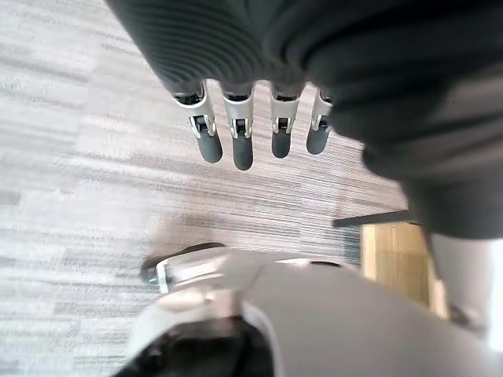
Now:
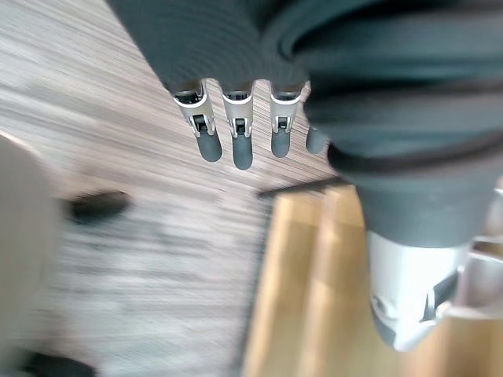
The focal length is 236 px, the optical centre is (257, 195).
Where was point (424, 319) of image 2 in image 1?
moved
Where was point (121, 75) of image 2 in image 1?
hidden
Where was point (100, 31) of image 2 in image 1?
hidden
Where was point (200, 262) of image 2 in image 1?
hidden
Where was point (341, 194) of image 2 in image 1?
hidden
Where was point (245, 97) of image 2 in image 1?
on the gripper
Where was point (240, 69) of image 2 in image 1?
on the gripper
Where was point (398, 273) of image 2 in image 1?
on the gripper
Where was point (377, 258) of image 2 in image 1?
on the gripper
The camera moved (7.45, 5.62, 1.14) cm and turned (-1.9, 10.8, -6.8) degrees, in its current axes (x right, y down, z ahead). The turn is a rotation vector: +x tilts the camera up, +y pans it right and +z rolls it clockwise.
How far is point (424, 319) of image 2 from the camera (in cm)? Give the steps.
In image 1: it moved, so can't triangulate
Depth by eye ~ 8.0 cm
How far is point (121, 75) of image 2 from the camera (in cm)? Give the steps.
In image 1: hidden, so can't triangulate
Depth by eye ~ 53.2 cm
